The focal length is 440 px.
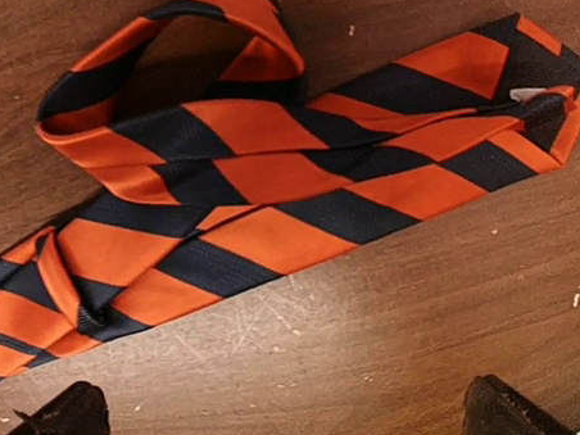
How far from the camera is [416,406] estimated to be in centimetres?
19.9

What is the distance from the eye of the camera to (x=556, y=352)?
0.650 feet

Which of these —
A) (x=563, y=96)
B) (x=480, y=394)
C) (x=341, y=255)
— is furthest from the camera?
(x=341, y=255)

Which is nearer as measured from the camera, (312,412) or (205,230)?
(205,230)

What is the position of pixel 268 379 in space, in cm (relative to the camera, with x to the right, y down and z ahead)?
(-0.9, 7.4, 19.1)

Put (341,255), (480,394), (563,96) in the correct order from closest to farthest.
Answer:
(480,394)
(563,96)
(341,255)

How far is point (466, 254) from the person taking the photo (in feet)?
0.60

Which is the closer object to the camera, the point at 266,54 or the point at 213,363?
the point at 266,54

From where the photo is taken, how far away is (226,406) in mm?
193

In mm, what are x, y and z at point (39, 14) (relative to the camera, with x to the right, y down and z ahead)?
(-107, -84, 150)

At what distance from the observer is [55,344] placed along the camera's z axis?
0.17 meters

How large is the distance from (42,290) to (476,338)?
19.6cm

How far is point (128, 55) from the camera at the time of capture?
0.462 ft

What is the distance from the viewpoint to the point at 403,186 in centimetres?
16.8

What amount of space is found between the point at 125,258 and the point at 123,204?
21mm

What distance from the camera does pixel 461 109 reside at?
6.23 inches

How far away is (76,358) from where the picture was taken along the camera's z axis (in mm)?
185

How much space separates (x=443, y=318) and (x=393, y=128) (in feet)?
0.31

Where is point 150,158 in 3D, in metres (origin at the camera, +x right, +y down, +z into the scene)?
(-0.046, -0.019, 0.139)

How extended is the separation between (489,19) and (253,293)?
154 millimetres

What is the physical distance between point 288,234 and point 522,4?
145 millimetres

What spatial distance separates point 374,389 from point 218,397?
0.07 m

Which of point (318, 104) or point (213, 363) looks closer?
point (318, 104)
